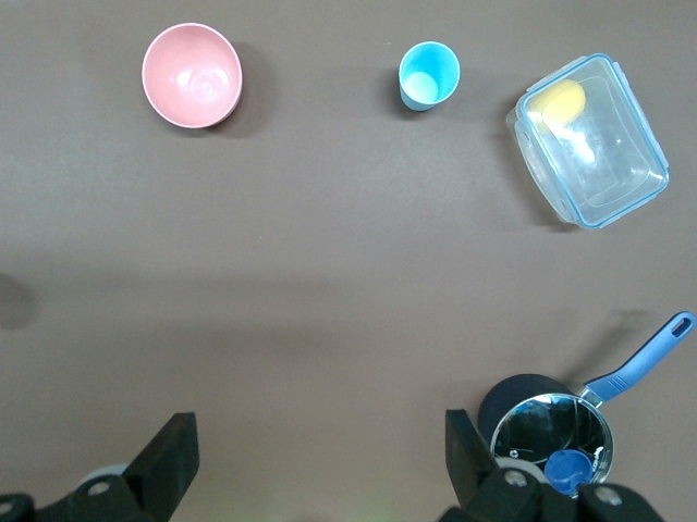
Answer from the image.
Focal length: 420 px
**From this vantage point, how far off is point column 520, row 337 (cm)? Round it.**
65 centimeters

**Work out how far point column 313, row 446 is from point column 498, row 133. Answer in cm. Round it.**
56 centimeters

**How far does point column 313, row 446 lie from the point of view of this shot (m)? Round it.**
0.67 meters

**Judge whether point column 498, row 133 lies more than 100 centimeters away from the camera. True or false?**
false

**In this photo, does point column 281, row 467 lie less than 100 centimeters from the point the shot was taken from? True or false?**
true

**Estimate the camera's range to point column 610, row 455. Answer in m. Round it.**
0.59 meters

